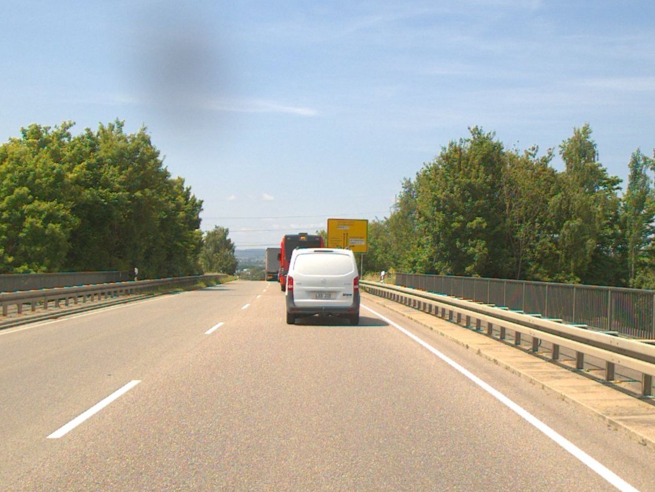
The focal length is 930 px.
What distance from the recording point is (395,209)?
222 ft

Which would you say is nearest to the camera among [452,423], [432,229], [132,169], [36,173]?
[452,423]

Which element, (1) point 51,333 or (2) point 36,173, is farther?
(2) point 36,173

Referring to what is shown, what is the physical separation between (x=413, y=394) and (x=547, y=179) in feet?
149

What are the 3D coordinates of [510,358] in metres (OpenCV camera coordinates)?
(2.85, 1.67, 14.47)

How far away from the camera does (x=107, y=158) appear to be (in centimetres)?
5682

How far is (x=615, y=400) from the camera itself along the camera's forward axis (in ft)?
32.7

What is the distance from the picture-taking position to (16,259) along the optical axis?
40483 millimetres

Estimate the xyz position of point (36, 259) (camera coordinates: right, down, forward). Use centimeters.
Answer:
(-1257, 55, 4076)

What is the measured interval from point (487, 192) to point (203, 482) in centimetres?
5006

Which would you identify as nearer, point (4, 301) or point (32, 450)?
point (32, 450)

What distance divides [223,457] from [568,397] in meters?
4.75

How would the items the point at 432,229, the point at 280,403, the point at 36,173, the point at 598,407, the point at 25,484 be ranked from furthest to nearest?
the point at 432,229 → the point at 36,173 → the point at 280,403 → the point at 598,407 → the point at 25,484

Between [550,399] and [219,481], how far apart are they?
5.14 metres

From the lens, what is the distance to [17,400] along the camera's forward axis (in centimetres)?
1055

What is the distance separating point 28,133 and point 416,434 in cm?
4222

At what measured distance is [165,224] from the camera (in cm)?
6968

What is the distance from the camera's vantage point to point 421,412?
376 inches

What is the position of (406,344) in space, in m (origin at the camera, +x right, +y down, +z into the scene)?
(1.51, 1.79, 17.80)

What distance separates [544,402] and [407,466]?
3.68 m

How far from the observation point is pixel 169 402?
10255 mm

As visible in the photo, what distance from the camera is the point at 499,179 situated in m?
55.7

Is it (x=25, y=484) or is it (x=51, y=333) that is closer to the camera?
(x=25, y=484)
